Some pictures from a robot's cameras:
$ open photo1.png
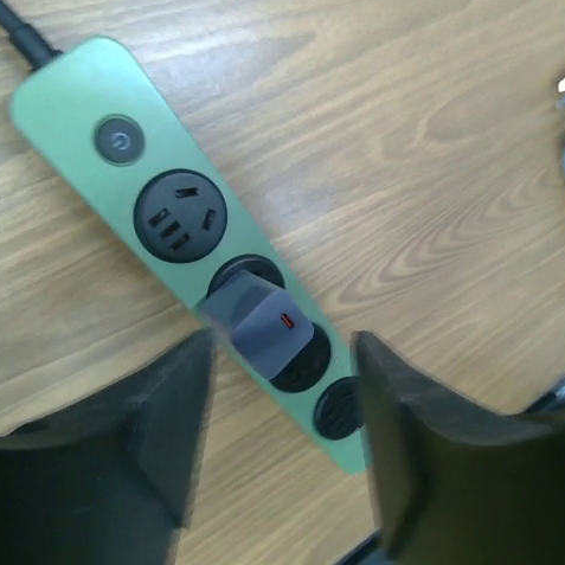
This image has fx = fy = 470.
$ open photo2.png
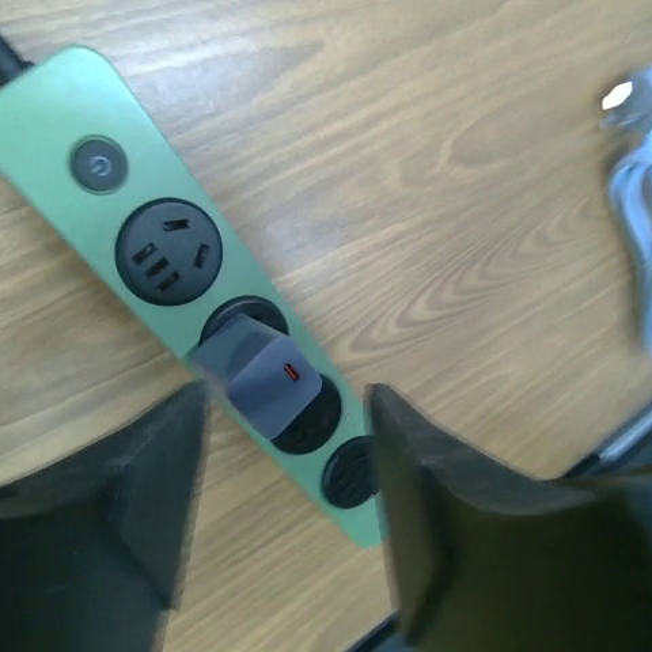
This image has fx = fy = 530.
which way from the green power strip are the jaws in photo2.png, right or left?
right
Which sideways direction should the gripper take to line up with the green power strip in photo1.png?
left
